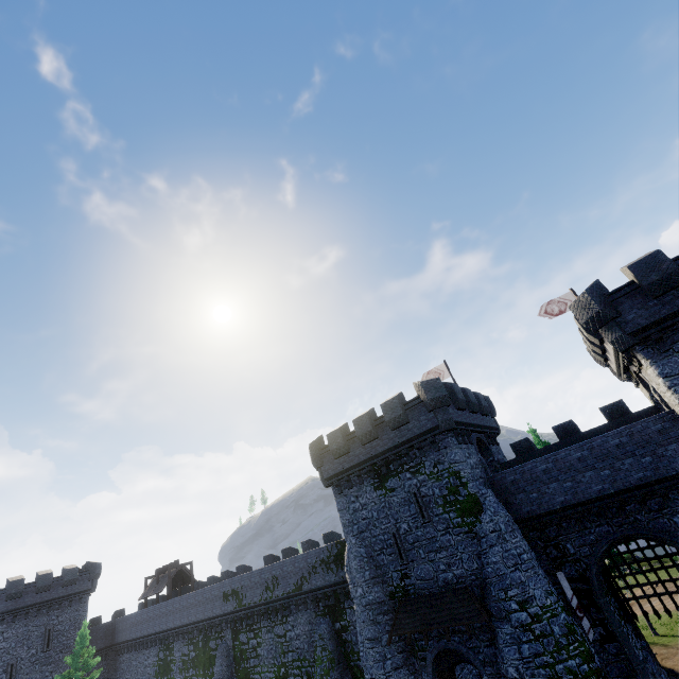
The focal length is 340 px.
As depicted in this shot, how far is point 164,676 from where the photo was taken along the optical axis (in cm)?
3609

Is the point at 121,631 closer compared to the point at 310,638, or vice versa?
the point at 310,638

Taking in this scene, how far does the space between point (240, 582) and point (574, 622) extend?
2746cm

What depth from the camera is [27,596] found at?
38281mm

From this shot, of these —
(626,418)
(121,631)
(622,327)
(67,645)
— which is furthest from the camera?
(121,631)

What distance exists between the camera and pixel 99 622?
46594mm

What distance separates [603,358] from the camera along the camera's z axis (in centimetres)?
2200

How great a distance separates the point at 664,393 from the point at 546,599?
11.1 meters

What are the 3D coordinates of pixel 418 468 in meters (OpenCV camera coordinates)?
(4.87, 7.94, 20.92)

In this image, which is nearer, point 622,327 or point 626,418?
point 622,327

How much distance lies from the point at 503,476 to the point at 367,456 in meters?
8.32

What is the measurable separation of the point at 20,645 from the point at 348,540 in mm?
42264

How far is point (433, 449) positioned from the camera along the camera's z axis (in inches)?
812

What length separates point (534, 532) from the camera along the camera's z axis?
19203 millimetres

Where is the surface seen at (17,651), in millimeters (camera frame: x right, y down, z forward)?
(-34233, 33218, 36094)

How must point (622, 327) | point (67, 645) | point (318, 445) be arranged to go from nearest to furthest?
point (622, 327) → point (318, 445) → point (67, 645)

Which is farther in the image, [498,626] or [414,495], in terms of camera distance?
[414,495]

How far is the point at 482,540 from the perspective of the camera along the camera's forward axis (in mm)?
17828

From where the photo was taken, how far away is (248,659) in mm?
29609

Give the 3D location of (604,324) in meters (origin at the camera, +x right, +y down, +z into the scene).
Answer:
(12.76, -0.74, 16.36)

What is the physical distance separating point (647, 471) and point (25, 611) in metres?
59.2

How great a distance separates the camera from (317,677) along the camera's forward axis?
77.2 feet

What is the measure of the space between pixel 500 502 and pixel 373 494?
763 centimetres
